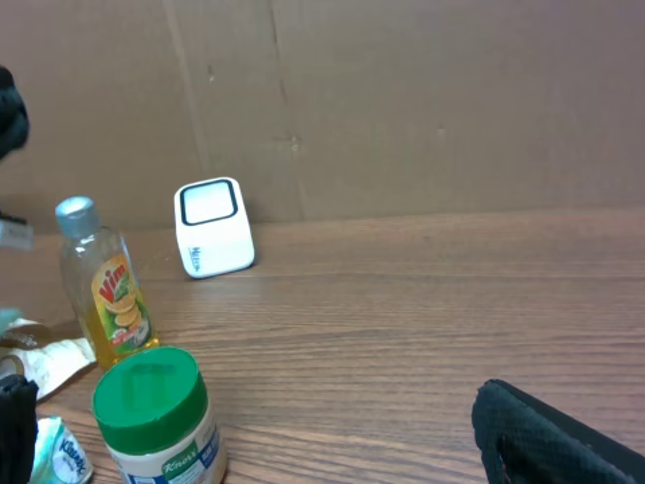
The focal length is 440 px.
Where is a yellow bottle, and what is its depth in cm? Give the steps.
Pixel: (98, 277)
Edges: (65, 291), (131, 267)
Size in the image = √((131 − 65)² + (291 − 267)²) = 70 px
Actual size ≈ 5.9 cm
Depth = focal length × actual size / size in the image = 440 × 5.9 / 70 = 37.1 cm
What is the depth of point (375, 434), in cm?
29.9
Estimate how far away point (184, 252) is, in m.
0.53
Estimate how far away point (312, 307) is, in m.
0.45
